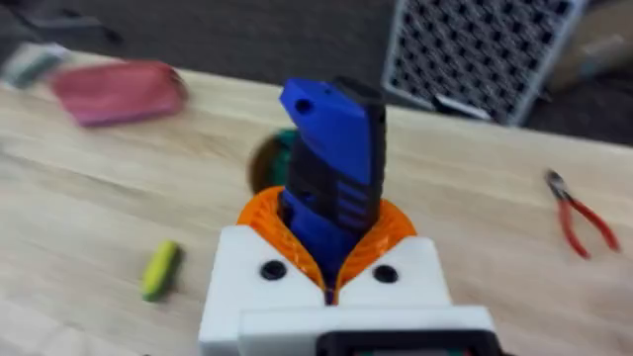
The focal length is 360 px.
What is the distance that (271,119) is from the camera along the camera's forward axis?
681 millimetres

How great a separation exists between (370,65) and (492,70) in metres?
0.916

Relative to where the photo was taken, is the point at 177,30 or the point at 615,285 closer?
the point at 615,285

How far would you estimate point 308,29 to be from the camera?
220.1cm

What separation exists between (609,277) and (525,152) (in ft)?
0.692

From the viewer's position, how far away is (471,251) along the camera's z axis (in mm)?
528

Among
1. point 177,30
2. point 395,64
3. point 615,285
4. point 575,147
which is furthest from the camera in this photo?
point 177,30

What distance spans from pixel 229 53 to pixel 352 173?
7.180ft

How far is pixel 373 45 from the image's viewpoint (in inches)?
81.95

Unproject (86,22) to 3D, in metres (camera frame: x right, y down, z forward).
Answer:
(-1.441, -0.925, 2.222)

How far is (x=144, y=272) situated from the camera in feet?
1.862

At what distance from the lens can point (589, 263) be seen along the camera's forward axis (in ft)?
1.652

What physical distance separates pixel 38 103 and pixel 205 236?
0.514 m

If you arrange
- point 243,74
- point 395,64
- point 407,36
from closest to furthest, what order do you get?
point 407,36, point 395,64, point 243,74

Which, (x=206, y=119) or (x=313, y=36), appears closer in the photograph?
(x=206, y=119)

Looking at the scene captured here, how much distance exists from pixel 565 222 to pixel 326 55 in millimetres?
1754

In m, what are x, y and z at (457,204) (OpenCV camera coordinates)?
(0.213, 0.050, 0.565)

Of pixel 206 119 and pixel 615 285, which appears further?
pixel 206 119

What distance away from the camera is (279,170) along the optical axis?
0.557 m

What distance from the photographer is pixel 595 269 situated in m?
0.499

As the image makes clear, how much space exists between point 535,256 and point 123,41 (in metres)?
2.545

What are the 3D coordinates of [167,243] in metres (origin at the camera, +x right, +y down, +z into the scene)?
(-0.236, 0.110, 0.558)

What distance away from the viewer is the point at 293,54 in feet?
6.924
